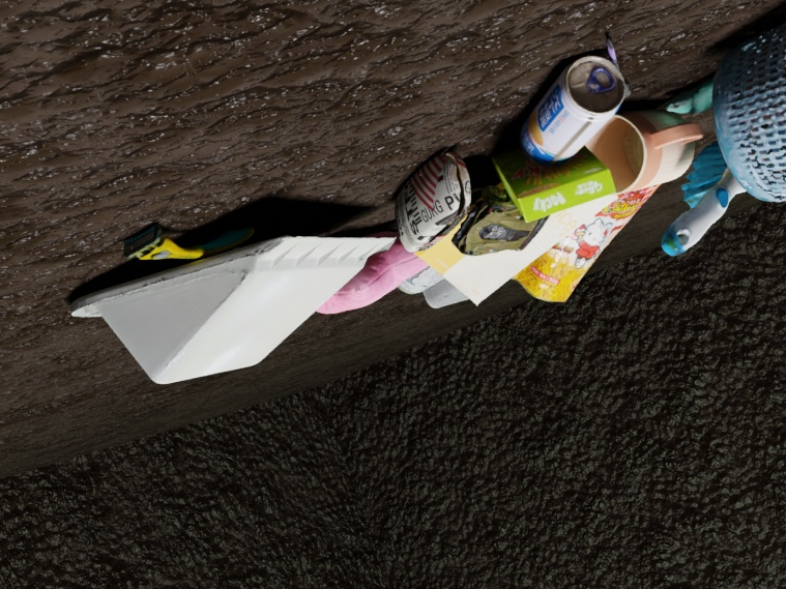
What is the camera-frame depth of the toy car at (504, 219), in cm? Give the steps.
Edges: (506, 190), (459, 251)
Actual size across the view: about 7.8 cm
Size in pixels = sqrt((506 - 459)^2 + (251 - 190)^2) = 77 px
Focal length: about 950 px
Depth = focal length * actual size / size in pixels = 950 * 7.8 / 77 = 96.2 cm
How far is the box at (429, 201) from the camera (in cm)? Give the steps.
Edges: (398, 231), (468, 171)
Actual size across the view: about 8.9 cm
Size in pixels = sqrt((468 - 398)^2 + (231 - 171)^2) = 92 px
Depth = focal length * actual size / size in pixels = 950 * 8.9 / 92 = 91.9 cm
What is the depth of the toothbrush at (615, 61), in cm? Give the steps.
Edges: (605, 33), (628, 97)
Actual size across the view: about 5.7 cm
Size in pixels = sqrt((628 - 605)^2 + (97 - 33)^2) = 68 px
Depth = focal length * actual size / size in pixels = 950 * 5.7 / 68 = 79.6 cm
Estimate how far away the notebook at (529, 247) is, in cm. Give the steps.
Edges: (457, 291), (614, 193)
Actual size across the view: about 20.1 cm
Size in pixels = sqrt((614 - 457)^2 + (291 - 193)^2) = 185 px
Depth = focal length * actual size / size in pixels = 950 * 20.1 / 185 = 103.2 cm
